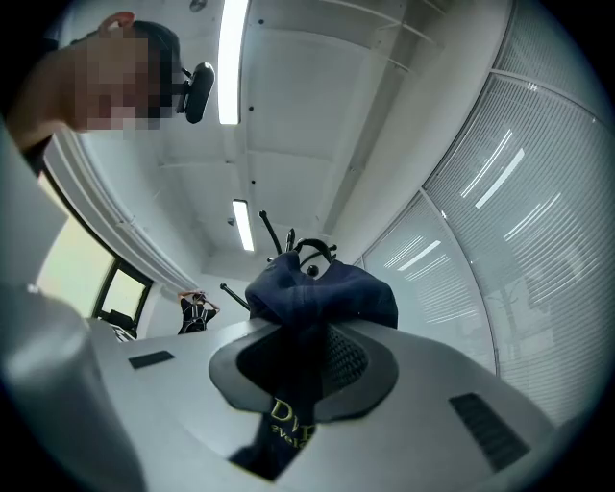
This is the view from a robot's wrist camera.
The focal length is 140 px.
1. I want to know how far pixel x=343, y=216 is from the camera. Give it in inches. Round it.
Approx. 102 inches
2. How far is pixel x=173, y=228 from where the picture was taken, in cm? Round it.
Approx. 195 centimetres
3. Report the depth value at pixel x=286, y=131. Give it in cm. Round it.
Approx. 162 centimetres
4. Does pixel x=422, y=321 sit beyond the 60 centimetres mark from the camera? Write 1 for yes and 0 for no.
1
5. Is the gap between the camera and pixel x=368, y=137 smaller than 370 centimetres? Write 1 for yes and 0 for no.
1
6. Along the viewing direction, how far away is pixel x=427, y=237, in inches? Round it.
Approx. 36 inches
